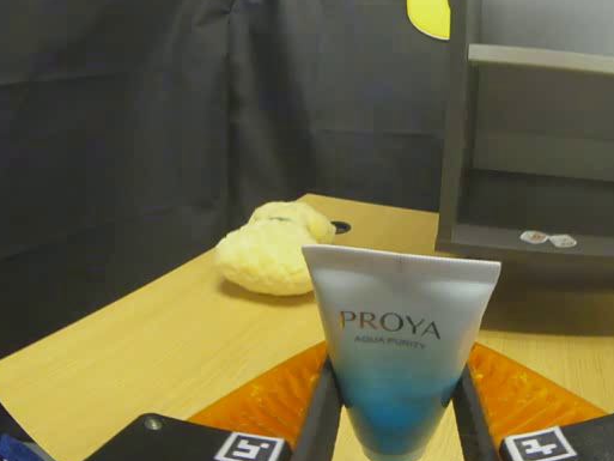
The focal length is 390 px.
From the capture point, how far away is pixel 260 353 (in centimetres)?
38.9

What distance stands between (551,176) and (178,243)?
0.817m

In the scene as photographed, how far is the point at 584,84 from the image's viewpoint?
1.364 ft

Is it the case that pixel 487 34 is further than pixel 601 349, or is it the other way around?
pixel 487 34

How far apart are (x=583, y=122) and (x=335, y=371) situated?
548 mm

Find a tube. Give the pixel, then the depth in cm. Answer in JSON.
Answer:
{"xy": [399, 350], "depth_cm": 10.3}

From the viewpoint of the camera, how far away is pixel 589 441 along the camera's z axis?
0.059m

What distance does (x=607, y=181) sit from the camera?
0.451m

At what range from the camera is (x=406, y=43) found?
76.0 centimetres

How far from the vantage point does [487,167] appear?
1.753ft

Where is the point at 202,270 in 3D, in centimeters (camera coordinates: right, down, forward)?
(-15.6, 6.9, 56.9)

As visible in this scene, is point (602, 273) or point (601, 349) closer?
point (601, 349)

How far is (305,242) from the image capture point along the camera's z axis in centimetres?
48.4

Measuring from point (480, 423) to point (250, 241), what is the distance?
40.7cm

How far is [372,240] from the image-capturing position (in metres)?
0.622

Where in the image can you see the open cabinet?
(584, 74)

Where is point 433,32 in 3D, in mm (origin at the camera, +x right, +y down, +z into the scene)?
(263, -498, 728)

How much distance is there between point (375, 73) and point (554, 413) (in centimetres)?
86.9

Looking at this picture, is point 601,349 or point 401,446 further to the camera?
point 601,349

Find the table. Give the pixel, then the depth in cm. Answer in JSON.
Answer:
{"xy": [153, 338], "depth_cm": 41.1}
